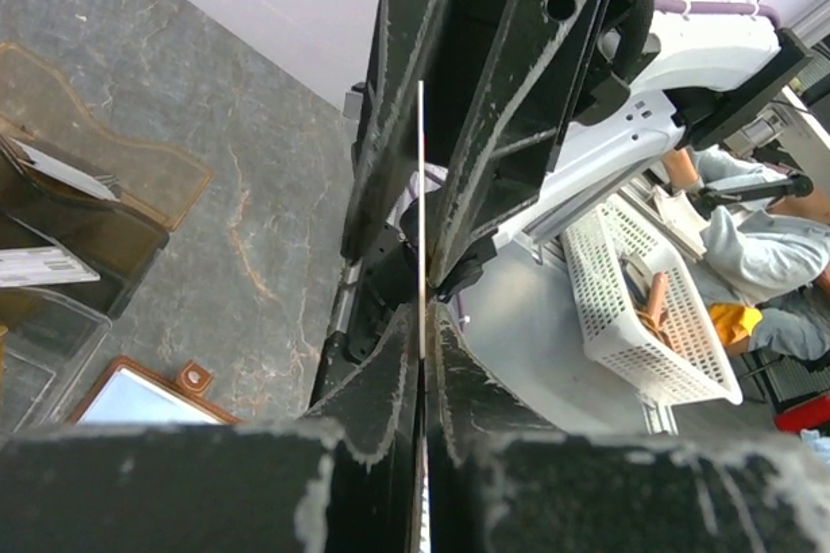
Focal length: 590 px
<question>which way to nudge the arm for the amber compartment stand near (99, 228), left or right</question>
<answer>left</answer>
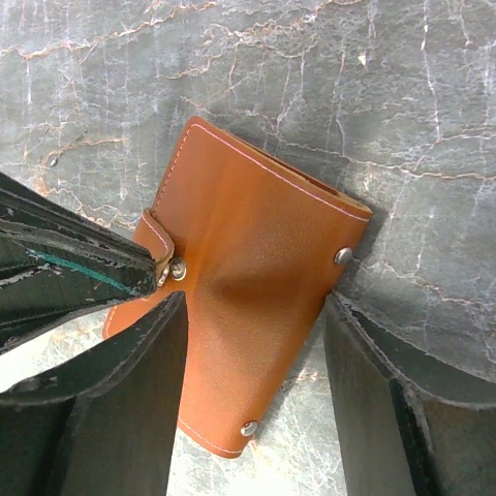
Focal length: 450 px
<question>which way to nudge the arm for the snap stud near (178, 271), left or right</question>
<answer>left</answer>
